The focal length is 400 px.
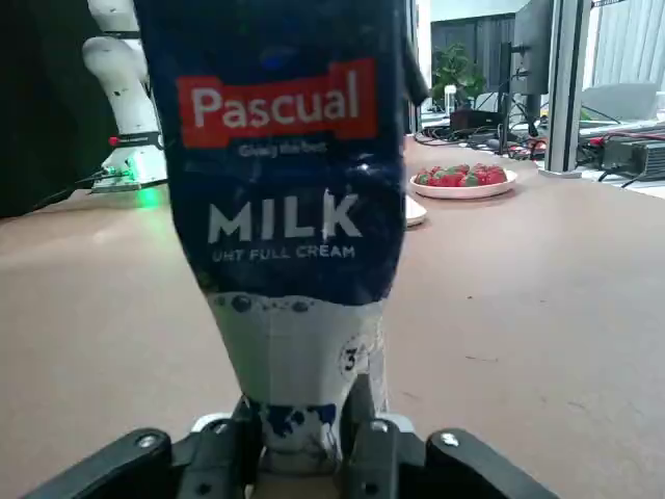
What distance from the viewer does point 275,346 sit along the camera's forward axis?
0.306 feet

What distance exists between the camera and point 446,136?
58.74 inches

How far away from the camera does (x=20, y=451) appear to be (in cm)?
22.7

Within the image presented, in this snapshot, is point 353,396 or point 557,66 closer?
point 353,396

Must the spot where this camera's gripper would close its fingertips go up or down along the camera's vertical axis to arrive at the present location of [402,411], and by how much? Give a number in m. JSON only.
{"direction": "down", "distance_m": 0.036}

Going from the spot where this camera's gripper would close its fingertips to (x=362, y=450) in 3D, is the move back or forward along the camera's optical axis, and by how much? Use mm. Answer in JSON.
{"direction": "back", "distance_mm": 59}

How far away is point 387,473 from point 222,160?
73 millimetres

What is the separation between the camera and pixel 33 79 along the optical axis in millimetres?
1003

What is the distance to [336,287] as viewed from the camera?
3.50 inches

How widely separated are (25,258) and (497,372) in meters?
0.66

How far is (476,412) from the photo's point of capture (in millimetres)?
220

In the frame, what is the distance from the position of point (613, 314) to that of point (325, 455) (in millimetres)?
282

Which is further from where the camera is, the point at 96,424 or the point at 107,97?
the point at 107,97

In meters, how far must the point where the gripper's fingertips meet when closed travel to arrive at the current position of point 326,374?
0.06

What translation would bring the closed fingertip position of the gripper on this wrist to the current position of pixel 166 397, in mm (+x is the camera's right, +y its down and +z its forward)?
(-99, 40, 103)

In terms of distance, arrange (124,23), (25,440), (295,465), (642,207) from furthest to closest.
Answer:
(124,23), (642,207), (25,440), (295,465)

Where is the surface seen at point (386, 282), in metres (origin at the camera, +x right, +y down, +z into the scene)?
(0.012, 0.007, 0.092)

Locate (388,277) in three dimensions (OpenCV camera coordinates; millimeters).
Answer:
(12, 6, 92)

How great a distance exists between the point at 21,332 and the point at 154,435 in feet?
1.16

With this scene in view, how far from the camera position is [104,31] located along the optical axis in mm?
1007

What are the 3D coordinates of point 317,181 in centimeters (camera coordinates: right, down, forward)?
(-0.3, -1.5, 8.4)

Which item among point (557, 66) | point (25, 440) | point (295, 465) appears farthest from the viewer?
point (557, 66)

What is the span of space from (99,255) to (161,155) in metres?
0.68

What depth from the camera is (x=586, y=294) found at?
326 mm

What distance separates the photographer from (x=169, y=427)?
0.761 feet

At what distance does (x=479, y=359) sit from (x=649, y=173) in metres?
0.62

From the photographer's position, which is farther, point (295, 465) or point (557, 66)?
point (557, 66)
